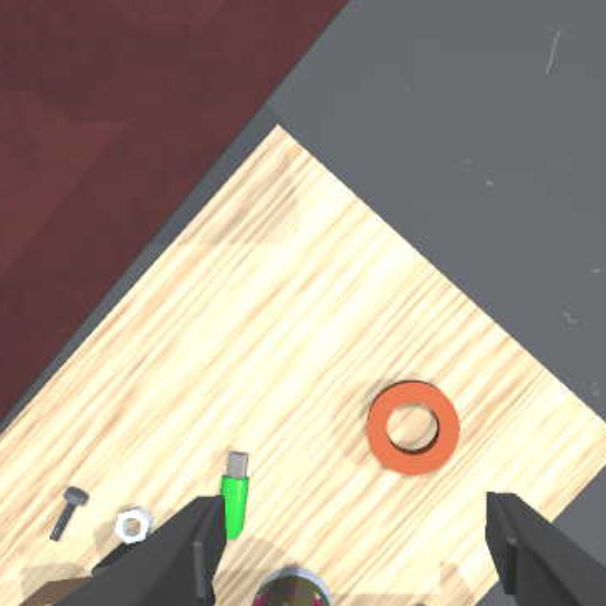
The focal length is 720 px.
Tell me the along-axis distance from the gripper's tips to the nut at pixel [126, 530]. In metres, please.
Approx. 0.262 m.
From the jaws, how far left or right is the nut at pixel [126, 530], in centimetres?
14.5 cm to the left, approximately.
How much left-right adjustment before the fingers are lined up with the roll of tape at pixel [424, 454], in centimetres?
4.0 cm to the right to line up with the roll of tape at pixel [424, 454].
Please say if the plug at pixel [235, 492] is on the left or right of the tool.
Left, no doubt.
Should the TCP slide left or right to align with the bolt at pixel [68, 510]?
My answer: left.
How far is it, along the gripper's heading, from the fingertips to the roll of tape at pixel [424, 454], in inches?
10.0 in ahead.
